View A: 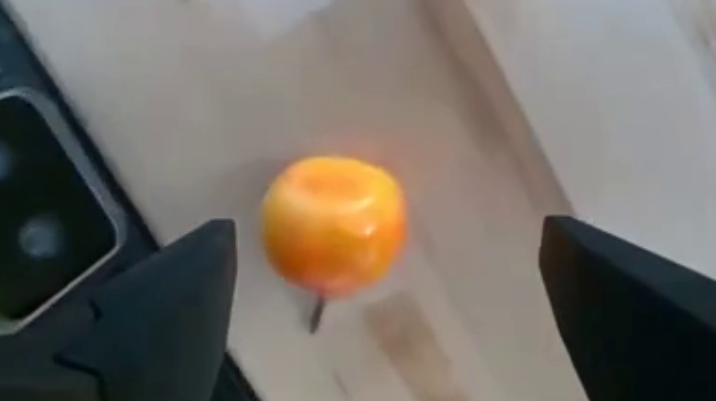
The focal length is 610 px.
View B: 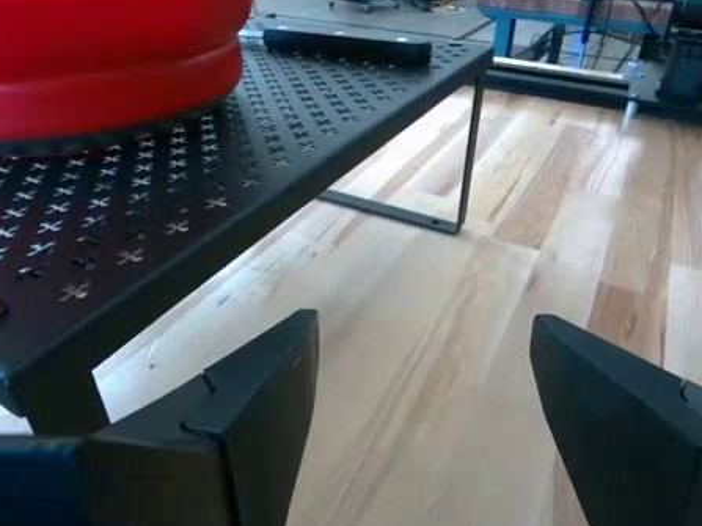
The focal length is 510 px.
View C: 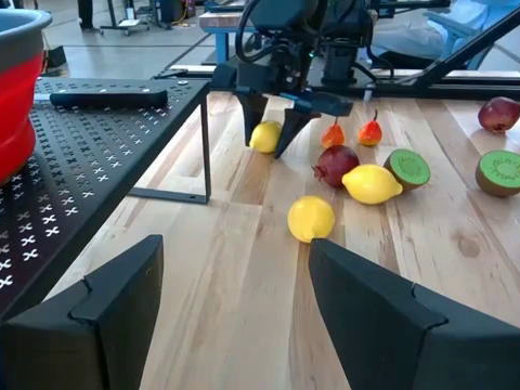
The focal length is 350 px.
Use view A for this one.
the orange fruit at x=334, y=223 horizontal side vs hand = left
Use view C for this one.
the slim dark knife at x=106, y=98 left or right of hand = left
